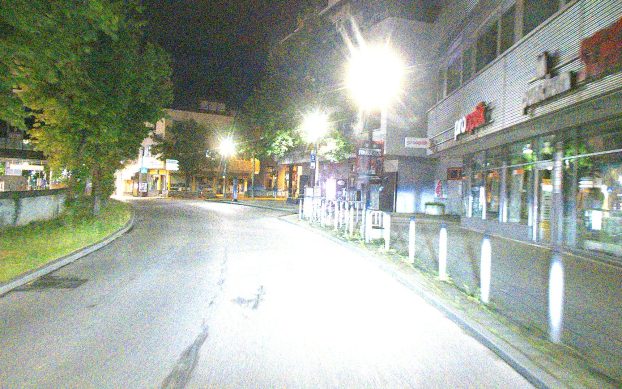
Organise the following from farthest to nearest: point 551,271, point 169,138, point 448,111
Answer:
point 169,138 → point 448,111 → point 551,271

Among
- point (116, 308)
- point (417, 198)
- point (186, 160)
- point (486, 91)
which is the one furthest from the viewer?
point (186, 160)

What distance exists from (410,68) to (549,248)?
21644mm

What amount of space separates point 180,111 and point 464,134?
5263 cm

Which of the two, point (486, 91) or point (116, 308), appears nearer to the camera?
point (116, 308)

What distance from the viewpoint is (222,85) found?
245ft

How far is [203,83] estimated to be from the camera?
73169 millimetres

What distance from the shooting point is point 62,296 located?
8.32 m

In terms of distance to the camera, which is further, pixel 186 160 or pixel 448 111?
pixel 186 160

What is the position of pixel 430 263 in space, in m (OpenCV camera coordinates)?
(2.33, 1.28, 11.41)

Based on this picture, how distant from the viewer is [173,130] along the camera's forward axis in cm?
6539

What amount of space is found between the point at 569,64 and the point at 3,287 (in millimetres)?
10617

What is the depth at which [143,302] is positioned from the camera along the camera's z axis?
795 cm

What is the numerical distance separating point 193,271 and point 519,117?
8684 millimetres

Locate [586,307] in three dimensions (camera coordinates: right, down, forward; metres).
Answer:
(3.49, 1.37, 7.39)

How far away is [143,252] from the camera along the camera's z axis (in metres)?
13.6

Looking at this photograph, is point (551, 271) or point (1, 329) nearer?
point (1, 329)

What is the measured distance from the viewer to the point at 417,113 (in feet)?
114

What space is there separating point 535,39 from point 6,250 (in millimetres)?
12270

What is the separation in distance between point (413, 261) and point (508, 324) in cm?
512

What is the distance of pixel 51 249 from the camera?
12.5m

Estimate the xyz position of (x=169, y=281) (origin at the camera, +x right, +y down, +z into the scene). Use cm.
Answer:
(-231, 135, 955)

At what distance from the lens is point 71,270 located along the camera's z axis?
10.6 m
